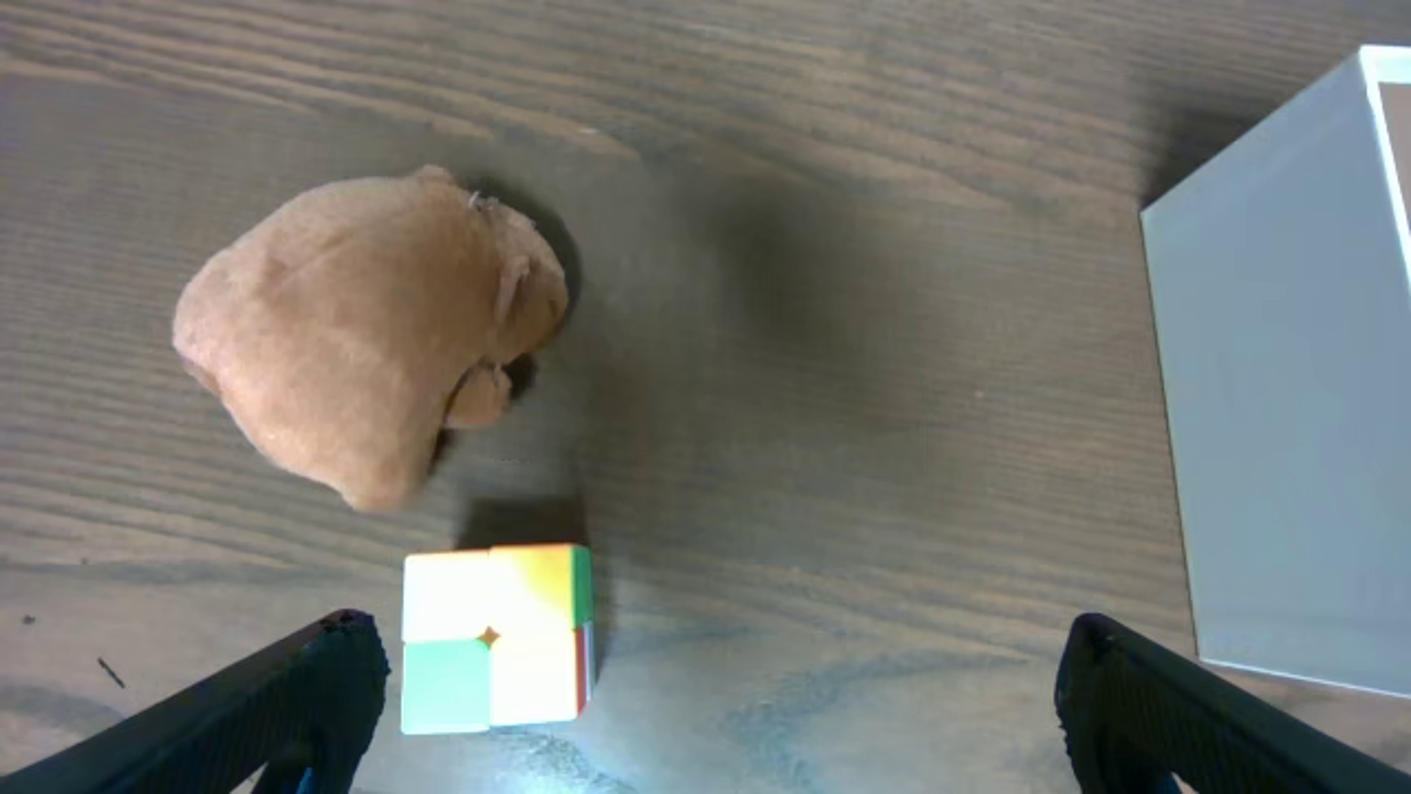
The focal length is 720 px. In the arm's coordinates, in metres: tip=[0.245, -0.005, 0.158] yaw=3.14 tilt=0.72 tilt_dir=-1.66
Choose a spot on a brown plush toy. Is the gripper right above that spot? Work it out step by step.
Brown plush toy: pixel (356, 320)
Going straight down, the gripper lands at: (672, 610)
Offset right in the image ≈ -0.089 m
Offset up in the image ≈ 0.076 m
Image right, in the arm's axes = (cos(yaw), sin(yaw)) = (cos(3.14), sin(3.14)) = (-1.000, 0.002)
Image up, in the arm's axes = (-sin(yaw), cos(yaw)) = (-0.002, -1.000)
Move = offset right × image right + offset up × image up = -0.089 × (-1.000, 0.002) + 0.076 × (-0.002, -1.000) = (0.089, -0.076) m
Target = tip + move = (0.245, -0.005) + (0.089, -0.076) = (0.334, -0.081) m
Distance to move = √(0.089² + (-0.076)²) = 0.117 m
Lined up (within 0.02 m)? 0.117 ≥ 0.02, so no
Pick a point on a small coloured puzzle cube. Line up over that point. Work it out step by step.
Small coloured puzzle cube: pixel (497, 603)
Going straight down, the gripper lands at: (672, 610)
Offset right in the image ≈ -0.052 m
Offset up in the image ≈ 0.003 m
Image right, in the arm's axes = (cos(yaw), sin(yaw)) = (cos(3.14), sin(3.14)) = (-1.000, 0.002)
Image up, in the arm's axes = (-sin(yaw), cos(yaw)) = (-0.002, -1.000)
Move = offset right × image right + offset up × image up = -0.052 × (-1.000, 0.002) + 0.003 × (-0.002, -1.000) = (0.052, -0.003) m
Target = tip + move = (0.245, -0.005) + (0.052, -0.003) = (0.297, -0.008) m
Distance to move = √(0.052² + (-0.003)²) = 0.052 m
Lined up already (within 0.02 m)? 0.052 ≥ 0.02, so no
